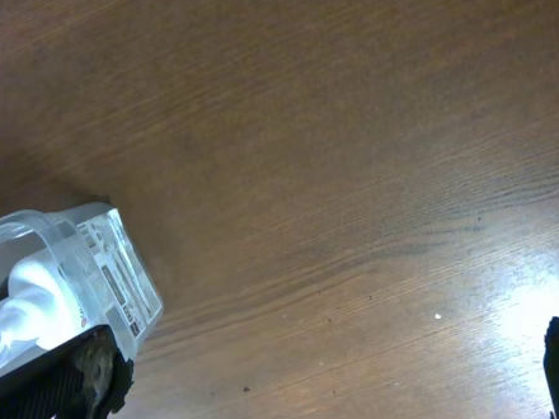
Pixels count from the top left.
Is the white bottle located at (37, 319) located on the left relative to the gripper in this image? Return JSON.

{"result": true}

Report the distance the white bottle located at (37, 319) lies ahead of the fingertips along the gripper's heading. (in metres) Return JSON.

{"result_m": 0.12}

